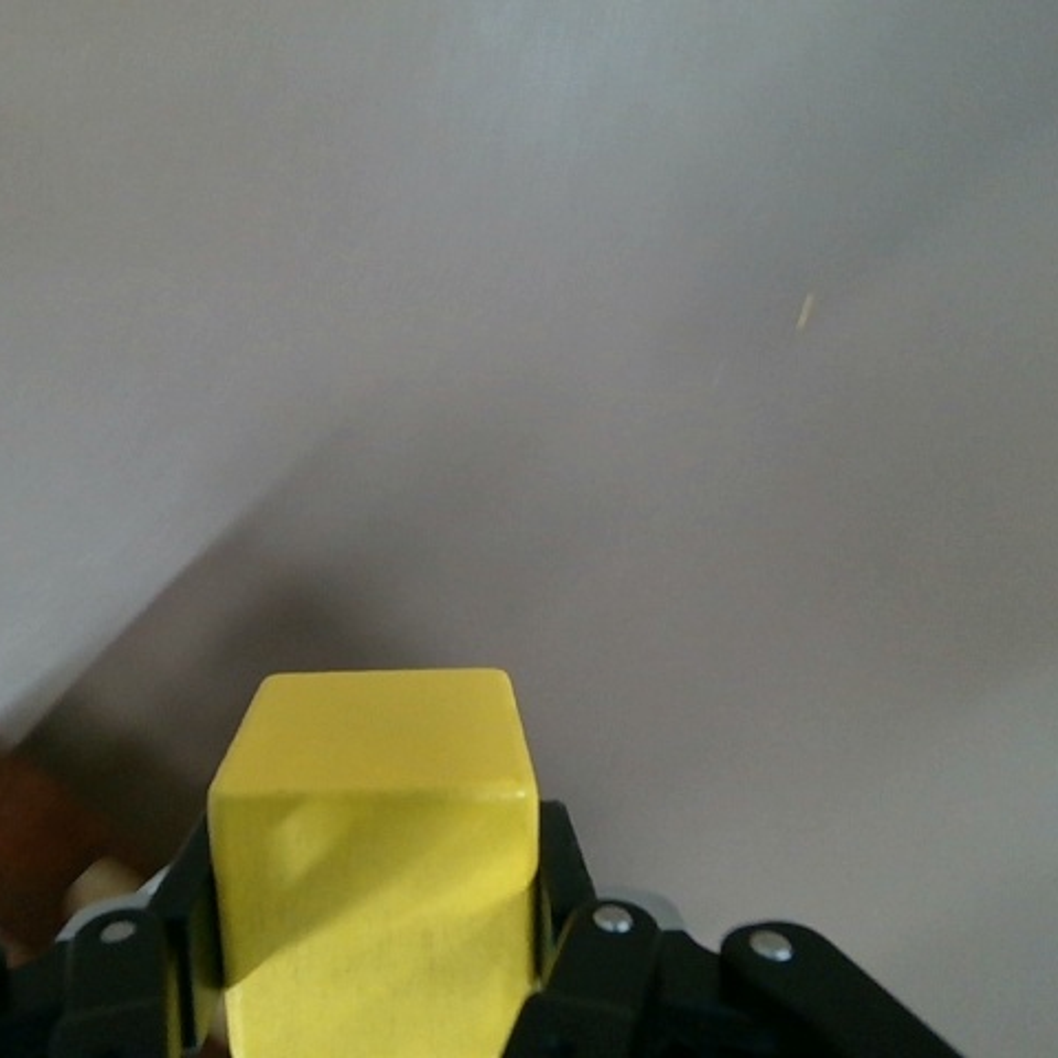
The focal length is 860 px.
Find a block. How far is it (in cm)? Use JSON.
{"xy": [375, 799], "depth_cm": 12.4}
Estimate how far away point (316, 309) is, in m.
0.38
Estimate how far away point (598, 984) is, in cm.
9.9
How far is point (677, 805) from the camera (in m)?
0.46
